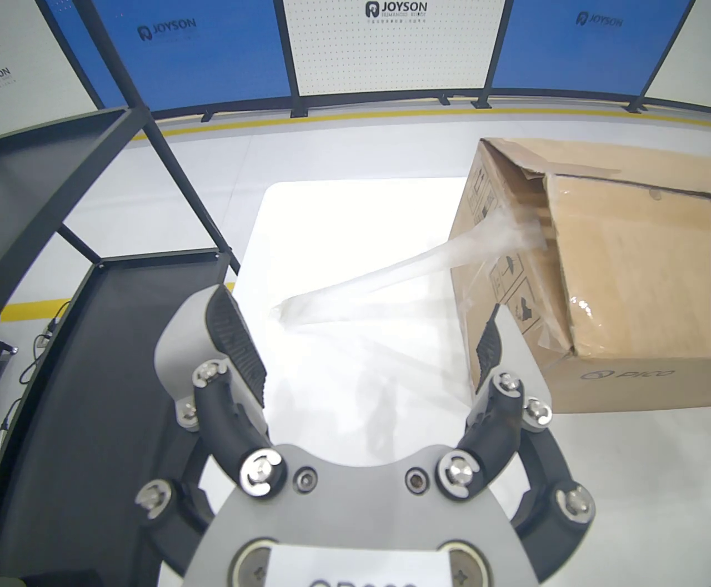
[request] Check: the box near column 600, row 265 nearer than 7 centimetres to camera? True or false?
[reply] False
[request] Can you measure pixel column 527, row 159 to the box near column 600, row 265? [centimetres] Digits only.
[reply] 10.0
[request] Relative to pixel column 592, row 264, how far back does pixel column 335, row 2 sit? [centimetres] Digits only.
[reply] 139.4
